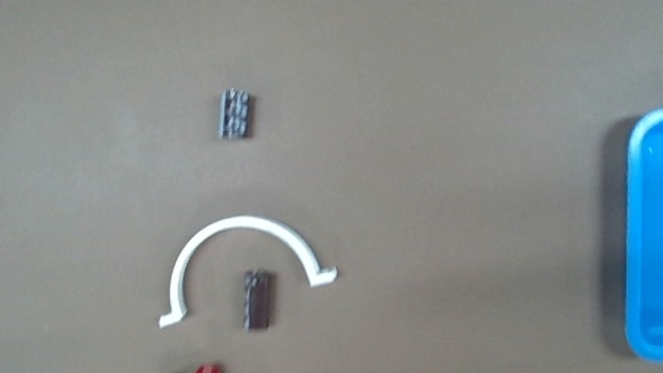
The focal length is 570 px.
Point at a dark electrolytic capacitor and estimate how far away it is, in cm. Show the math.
Position in the image: (255, 301)
Opposite edges: (259, 270), (259, 329)
Size in the image = 329 - 270 = 59 px
Physical size ≈ 6.3 cm
Distance from the camera = focal length * physical size / size in the image = 570 * 6.3 / 59 = 60.9 cm
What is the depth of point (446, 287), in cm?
62.8
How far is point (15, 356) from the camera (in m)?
0.651
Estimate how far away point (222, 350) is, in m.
0.644
